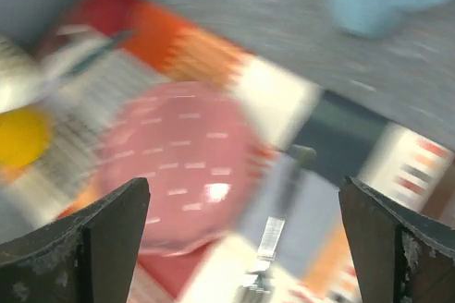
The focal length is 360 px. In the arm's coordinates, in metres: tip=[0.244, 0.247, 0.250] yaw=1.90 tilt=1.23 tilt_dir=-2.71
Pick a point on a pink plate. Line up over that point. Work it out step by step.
Pink plate: at (183, 137)
Going straight down, the gripper lands at: (311, 232)
Error right in the image ≈ -0.139 m
Error up in the image ≈ 0.110 m
Image right, in the arm's axes = (cos(yaw), sin(yaw)) = (cos(1.90), sin(1.90)) = (-0.323, 0.946)
Image up, in the arm's axes = (-sin(yaw), cos(yaw)) = (-0.946, -0.323)
Move = error right × image right + error up × image up = -0.139 × (-0.323, 0.946) + 0.110 × (-0.946, -0.323) = (-0.059, -0.167) m
Target = tip + move = (0.244, 0.247) + (-0.059, -0.167) = (0.185, 0.080) m
Distance to move = √((-0.059)² + (-0.167)²) = 0.177 m
Lined up to begin with (within 0.02 m)? 0.177 ≥ 0.02, so no
